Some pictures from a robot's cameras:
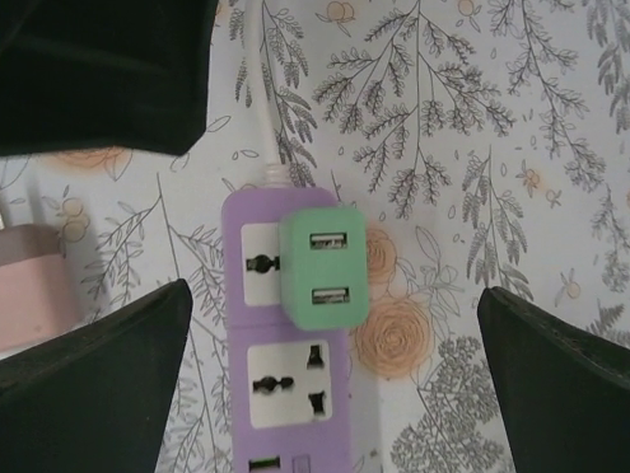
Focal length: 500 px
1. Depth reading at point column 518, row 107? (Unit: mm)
259 millimetres.
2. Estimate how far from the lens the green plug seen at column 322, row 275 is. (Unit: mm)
163 millimetres.
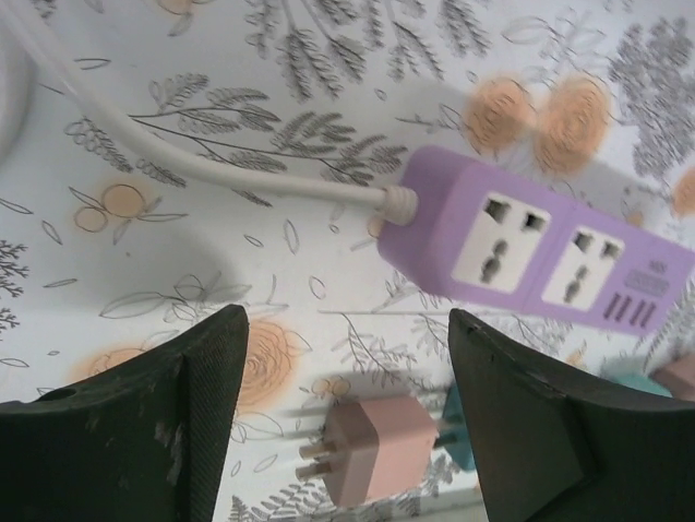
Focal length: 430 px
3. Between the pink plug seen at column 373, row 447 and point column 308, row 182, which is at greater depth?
The pink plug seen at column 373, row 447.
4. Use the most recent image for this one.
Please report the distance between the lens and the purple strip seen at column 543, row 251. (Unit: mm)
166 millimetres.
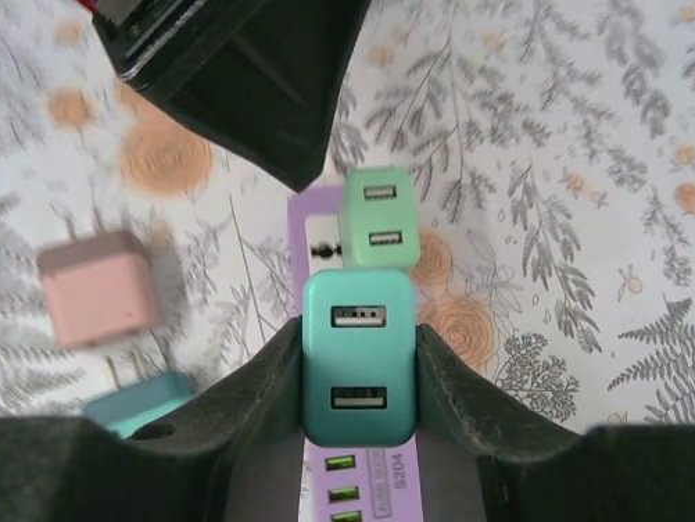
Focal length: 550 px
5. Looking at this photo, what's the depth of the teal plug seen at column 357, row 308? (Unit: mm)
123 millimetres.
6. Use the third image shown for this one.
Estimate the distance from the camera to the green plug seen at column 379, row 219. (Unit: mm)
204 millimetres.
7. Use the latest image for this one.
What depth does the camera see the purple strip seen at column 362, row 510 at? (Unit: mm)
219 millimetres.
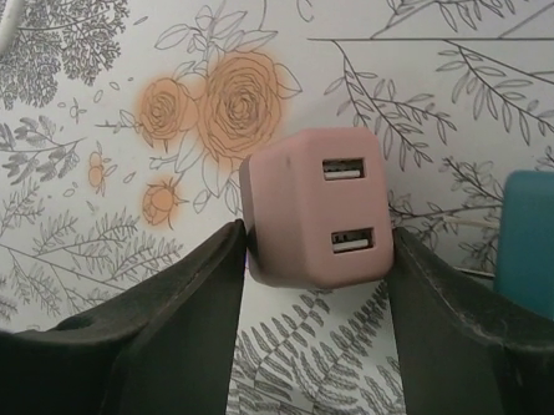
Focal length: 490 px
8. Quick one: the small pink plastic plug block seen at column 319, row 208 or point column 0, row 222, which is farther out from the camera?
Point column 0, row 222.
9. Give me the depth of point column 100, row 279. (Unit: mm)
236 millimetres.
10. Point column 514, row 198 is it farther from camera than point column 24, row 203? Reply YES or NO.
NO.
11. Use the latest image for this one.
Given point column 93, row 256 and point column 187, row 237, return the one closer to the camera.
Point column 187, row 237.
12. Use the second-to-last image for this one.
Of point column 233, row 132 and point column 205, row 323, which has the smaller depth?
Point column 233, row 132.
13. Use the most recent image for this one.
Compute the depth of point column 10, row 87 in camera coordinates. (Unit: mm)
281 millimetres.
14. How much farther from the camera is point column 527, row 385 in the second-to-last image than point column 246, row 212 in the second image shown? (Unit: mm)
122 millimetres.
